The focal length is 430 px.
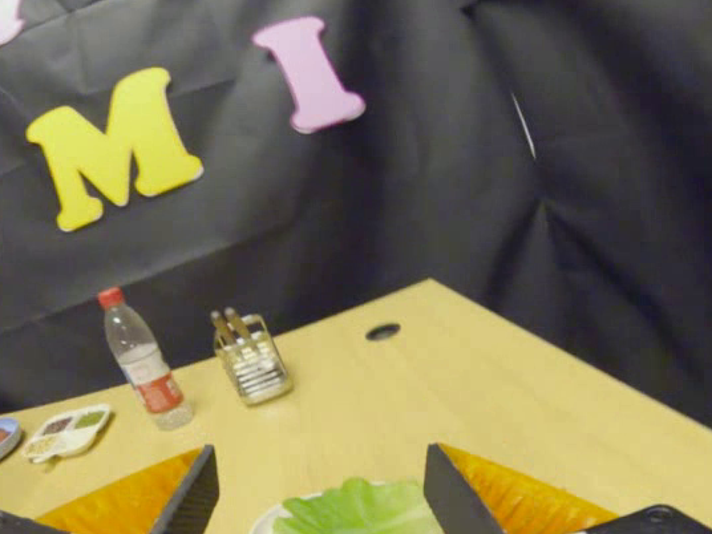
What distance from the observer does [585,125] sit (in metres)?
0.70

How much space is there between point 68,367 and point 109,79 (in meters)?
0.77

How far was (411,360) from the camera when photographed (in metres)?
0.54

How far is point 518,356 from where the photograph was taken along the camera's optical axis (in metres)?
0.47

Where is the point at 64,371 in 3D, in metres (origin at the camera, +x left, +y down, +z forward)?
(0.675, 0.285, 0.800)

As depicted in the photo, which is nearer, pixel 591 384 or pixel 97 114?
pixel 591 384

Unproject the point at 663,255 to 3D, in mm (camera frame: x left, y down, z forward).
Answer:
(-576, -21, 646)

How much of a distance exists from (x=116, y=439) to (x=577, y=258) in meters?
0.98

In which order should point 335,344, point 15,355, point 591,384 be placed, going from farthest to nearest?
1. point 15,355
2. point 335,344
3. point 591,384

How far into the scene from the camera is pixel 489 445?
340 mm

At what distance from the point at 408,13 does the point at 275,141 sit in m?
0.48

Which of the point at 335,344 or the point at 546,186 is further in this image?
the point at 546,186

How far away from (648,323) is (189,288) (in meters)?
0.97

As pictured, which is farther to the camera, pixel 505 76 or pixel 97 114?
pixel 505 76

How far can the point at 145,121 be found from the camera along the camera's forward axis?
2.610ft

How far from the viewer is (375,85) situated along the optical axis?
0.88 meters

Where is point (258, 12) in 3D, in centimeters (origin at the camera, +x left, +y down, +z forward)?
(21.8, -67.7, 80.5)

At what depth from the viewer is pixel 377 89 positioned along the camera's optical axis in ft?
2.90

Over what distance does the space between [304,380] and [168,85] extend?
0.76 meters

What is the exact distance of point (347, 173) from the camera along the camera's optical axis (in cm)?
90.9

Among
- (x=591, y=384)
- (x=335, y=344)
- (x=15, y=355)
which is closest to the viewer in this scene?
(x=591, y=384)

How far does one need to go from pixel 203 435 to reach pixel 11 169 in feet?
2.69

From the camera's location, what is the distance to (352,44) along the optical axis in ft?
2.79
